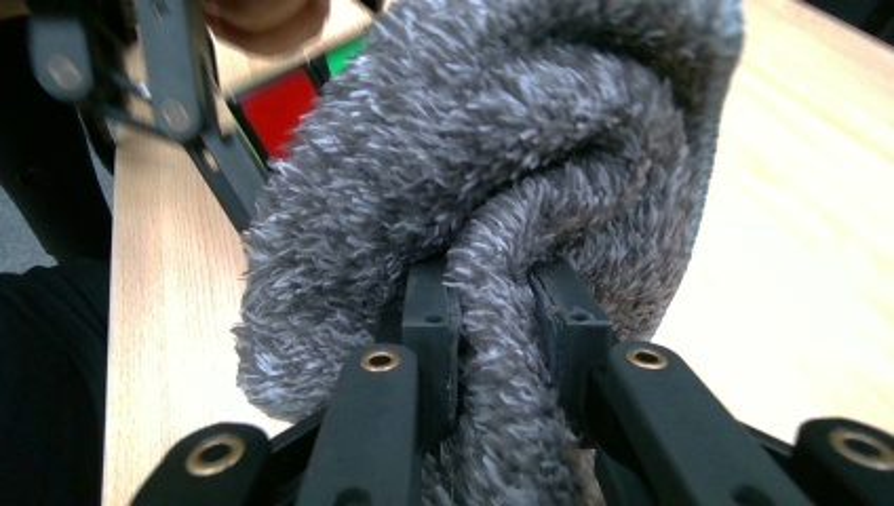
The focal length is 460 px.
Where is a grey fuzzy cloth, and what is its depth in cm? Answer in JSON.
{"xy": [507, 180], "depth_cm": 8.1}
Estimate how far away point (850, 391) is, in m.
0.192
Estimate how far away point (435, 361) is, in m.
0.073
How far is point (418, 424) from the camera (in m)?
0.059
